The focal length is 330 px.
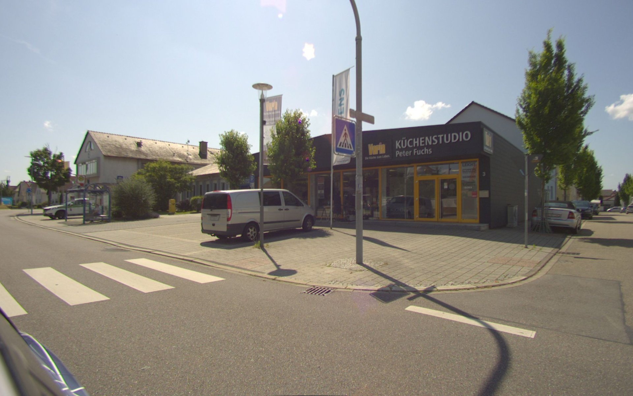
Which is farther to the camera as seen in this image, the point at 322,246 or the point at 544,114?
the point at 544,114

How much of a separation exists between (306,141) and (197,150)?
48.3 metres

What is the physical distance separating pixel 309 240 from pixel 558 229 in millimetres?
10951

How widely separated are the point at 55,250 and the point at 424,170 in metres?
18.4

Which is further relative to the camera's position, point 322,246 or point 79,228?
point 79,228

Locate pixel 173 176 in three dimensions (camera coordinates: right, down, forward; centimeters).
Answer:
(-1460, -213, 3475)

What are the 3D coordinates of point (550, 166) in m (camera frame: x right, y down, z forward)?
(23.80, -2.91, 32.82)

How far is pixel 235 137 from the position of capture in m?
20.1

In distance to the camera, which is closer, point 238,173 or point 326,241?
point 326,241

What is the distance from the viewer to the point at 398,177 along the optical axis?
2276 cm

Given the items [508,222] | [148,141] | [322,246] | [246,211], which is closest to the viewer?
[322,246]

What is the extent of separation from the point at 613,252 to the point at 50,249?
17574 millimetres

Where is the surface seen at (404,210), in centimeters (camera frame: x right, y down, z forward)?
(482, 69, 1715)

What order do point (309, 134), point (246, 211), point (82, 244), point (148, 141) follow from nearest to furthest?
point (246, 211)
point (82, 244)
point (309, 134)
point (148, 141)

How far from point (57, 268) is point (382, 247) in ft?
28.4

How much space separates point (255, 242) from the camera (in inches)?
473

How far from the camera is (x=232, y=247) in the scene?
35.4 feet

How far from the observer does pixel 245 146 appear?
19.8 m

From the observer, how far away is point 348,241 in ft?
38.4

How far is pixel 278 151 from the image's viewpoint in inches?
603

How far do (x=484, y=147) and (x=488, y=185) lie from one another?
1.98 metres

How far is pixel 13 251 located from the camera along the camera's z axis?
33.4ft

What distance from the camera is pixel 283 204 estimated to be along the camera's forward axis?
43.0 feet
